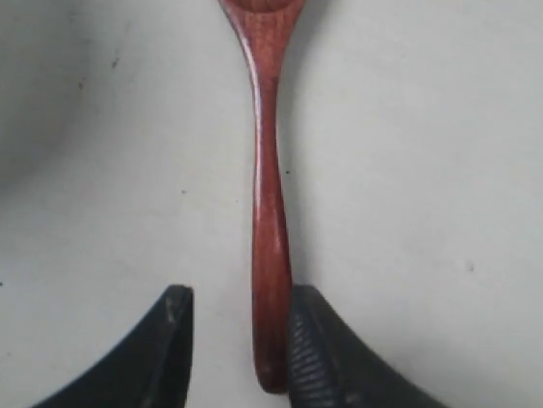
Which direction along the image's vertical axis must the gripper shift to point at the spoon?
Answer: Up.
